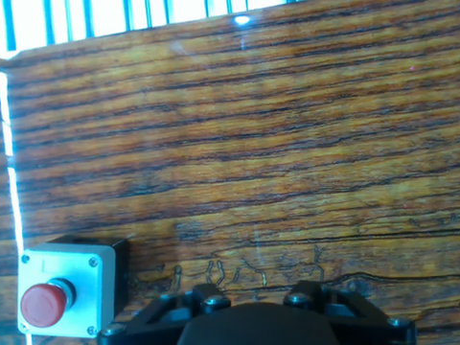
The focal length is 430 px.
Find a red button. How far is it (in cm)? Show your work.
Pixel: (43, 301)
Edges: (21, 305), (65, 305)
Size in pixels = 65 - 21 = 44 px
Physical size ≈ 3.3 cm
Depth = focal length * physical size / size in pixels = 430 * 3.3 / 44 = 32.2 cm
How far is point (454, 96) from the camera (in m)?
0.411
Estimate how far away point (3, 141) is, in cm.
42.8
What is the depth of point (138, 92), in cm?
42.2
